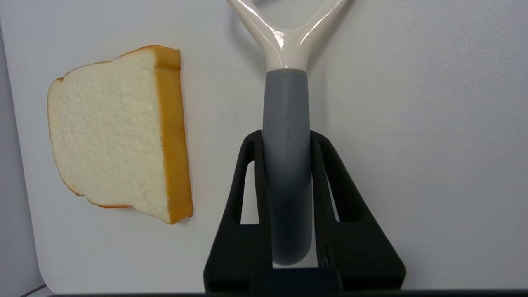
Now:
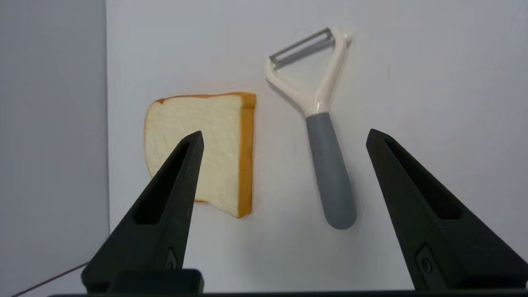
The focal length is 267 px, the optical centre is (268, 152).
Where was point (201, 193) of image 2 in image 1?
[121, 194]
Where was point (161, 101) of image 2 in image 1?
[62, 78]
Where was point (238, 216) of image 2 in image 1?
[170, 221]
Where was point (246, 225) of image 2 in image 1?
[186, 232]
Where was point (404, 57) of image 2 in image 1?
out of view
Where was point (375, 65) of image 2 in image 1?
out of view
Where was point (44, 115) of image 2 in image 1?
out of view
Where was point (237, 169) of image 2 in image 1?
[160, 154]
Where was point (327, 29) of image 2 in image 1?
out of view
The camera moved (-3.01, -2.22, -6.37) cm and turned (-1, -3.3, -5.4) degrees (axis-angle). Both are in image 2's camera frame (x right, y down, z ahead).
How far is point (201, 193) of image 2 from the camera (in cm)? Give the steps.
Same point in image 1: (121, 194)
Lens distortion: small
With the camera's turn undone = (121, 194) rotated by (1, 3.3, 5.4) degrees = (138, 175)
Disparity in x = 138 - 201 = -63 px
Pixels from centre = 138 - 268 = -130 px
Depth = (focal length * move right - pixels from centre * move ahead) / disparity = (267 * (-3.01) - (-130) * (-6.37)) / (-63) = (-803.67 - 828.1) / (-63) = -1631.77 / (-63) = 25.9 cm
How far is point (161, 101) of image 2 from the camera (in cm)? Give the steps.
Same point in image 1: (62, 78)
Lens distortion: small
With the camera's turn undone = (62, 78) rotated by (1, 3.3, 5.4) degrees = (92, 58)
Disparity in x = 92 - 161 = -69 px
Pixels from centre = 92 - 268 = -176 px
Depth = (focal length * move right - pixels from centre * move ahead) / disparity = (267 * (-3.01) - (-176) * (-6.37)) / (-69) = (-803.67 - 1121.12) / (-69) = -1924.79 / (-69) = 27.9 cm
